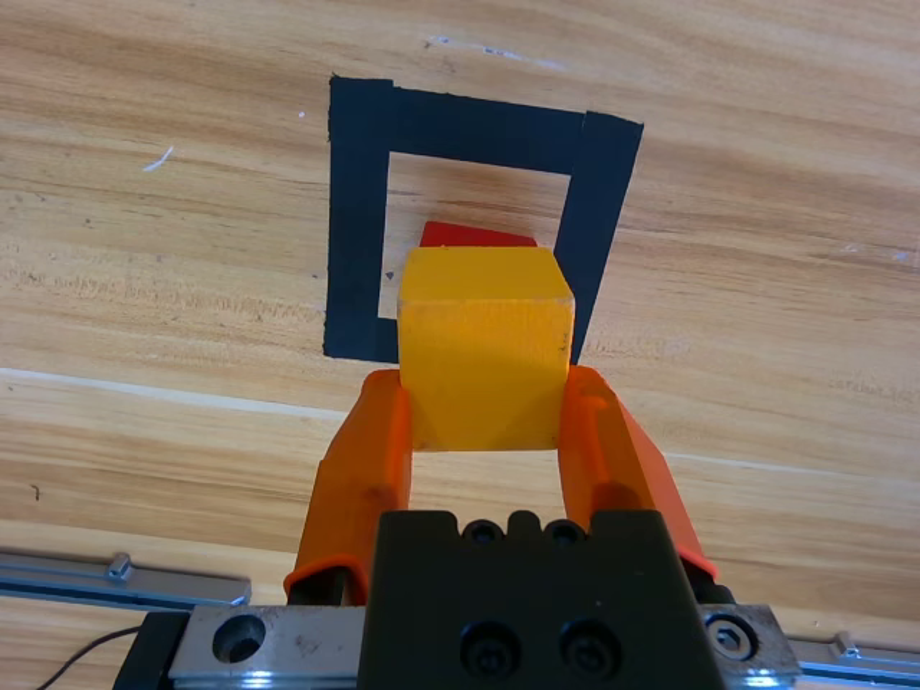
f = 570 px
- the yellow cube breadth: 4 cm.
